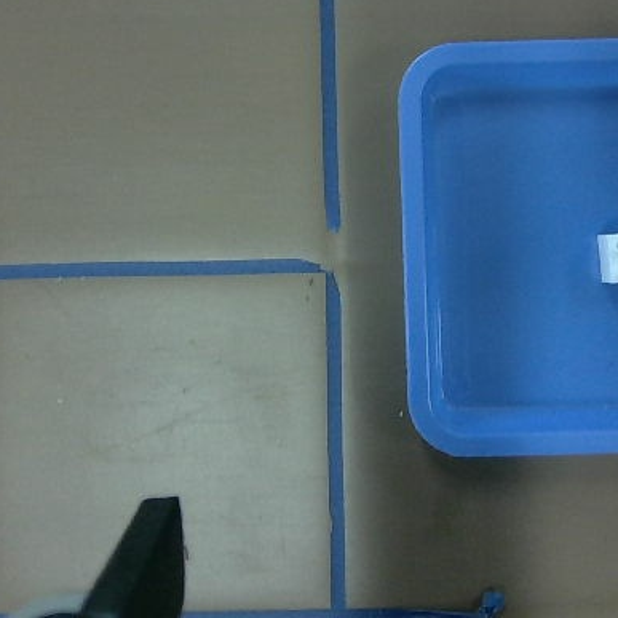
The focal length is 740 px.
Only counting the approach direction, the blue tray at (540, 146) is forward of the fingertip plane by 352 mm.
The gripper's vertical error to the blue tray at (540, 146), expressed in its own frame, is 80 mm up.
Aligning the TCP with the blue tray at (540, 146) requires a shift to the right.
